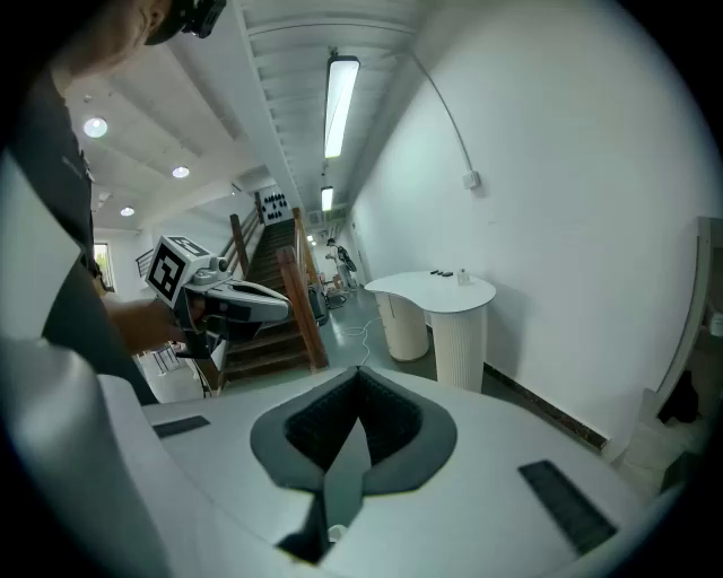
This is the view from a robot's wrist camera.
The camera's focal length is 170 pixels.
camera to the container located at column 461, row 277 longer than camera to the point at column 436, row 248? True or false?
false
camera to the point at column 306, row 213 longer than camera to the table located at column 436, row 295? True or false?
true
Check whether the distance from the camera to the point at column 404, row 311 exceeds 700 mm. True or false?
true
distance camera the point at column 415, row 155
~118.3 cm
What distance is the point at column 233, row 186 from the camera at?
~316.6 cm
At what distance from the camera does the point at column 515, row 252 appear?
~70.0 cm
